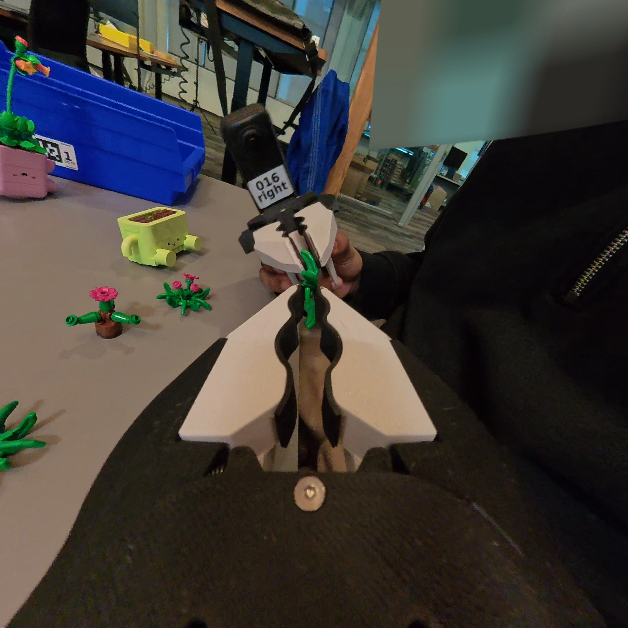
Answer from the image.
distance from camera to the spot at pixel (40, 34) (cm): 136.2
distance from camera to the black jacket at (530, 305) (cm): 19.0
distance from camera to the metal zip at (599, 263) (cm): 15.8
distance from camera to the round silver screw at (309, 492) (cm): 5.2
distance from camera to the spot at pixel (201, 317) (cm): 24.5
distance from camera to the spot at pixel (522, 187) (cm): 21.0
